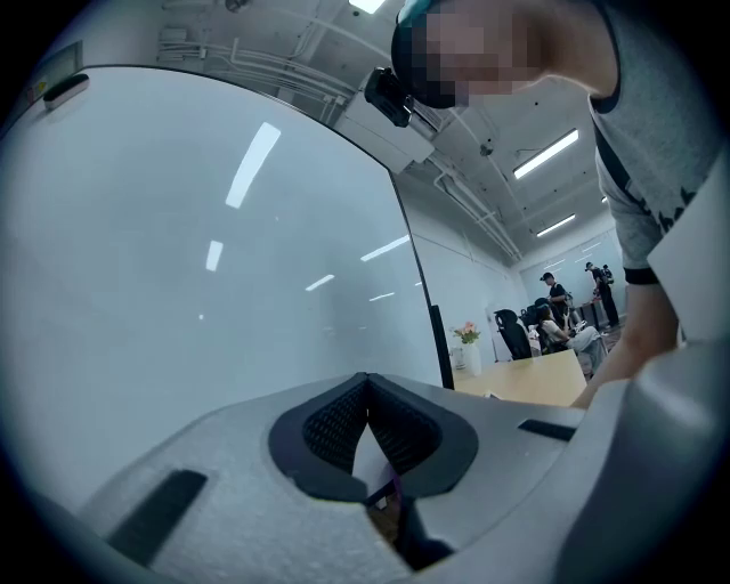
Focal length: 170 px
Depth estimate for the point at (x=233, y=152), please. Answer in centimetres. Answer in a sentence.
That's 20.7 cm.
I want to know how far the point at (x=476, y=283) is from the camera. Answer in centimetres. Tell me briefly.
About 238.3 cm.
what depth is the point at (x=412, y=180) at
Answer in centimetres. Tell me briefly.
Depth: 229.4 cm.
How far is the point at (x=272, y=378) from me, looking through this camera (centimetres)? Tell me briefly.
Close to 16.8 cm.
